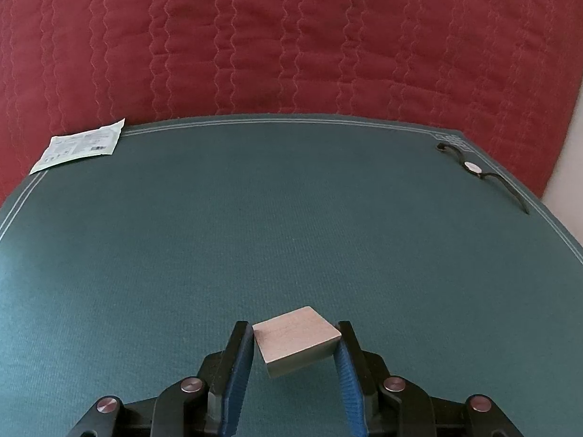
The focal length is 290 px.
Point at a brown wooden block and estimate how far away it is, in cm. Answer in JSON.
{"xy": [293, 340], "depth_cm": 10.6}
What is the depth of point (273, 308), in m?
0.178
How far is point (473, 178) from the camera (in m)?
0.352
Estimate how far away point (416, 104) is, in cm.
46.0
